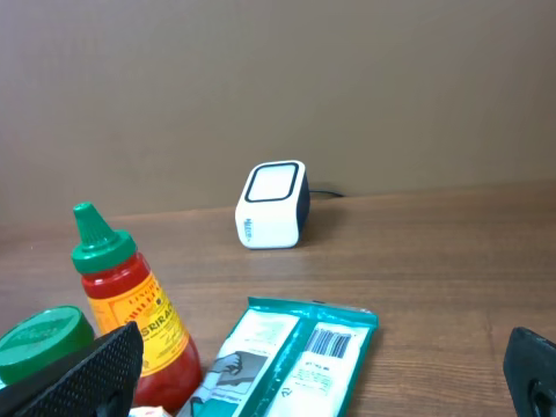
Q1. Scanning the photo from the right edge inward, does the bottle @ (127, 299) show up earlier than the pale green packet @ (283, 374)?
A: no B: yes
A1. A: no

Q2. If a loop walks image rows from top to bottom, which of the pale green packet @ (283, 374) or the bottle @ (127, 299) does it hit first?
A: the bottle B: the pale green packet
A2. A: the bottle

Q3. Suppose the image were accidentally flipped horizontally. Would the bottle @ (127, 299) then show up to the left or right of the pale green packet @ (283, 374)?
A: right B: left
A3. A: right

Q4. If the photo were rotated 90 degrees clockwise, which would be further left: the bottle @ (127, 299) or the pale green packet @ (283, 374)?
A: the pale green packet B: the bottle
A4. A: the pale green packet

